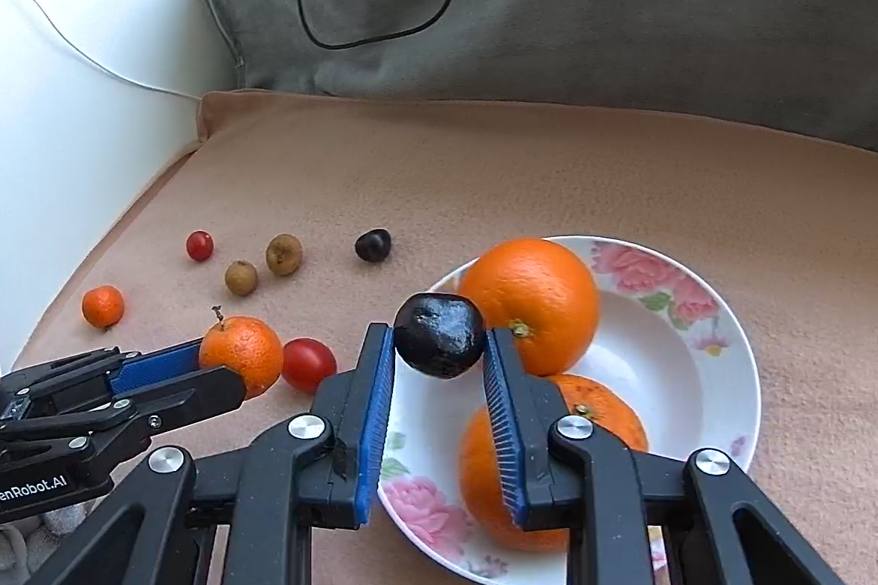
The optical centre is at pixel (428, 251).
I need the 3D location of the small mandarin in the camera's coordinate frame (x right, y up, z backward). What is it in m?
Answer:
(-0.284, -0.071, -0.321)
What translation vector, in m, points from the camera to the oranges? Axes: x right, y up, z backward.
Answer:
(0.037, -0.030, -0.169)
